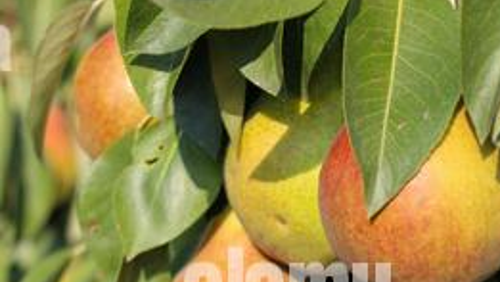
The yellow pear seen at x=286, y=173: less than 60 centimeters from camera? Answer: no
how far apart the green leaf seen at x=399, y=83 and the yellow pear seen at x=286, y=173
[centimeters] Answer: 7.6 centimeters
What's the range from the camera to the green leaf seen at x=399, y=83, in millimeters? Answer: 678 millimeters
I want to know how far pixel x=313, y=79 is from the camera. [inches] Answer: 28.6 inches
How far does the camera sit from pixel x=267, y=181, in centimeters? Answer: 73.8 centimeters
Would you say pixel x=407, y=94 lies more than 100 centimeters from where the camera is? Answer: no
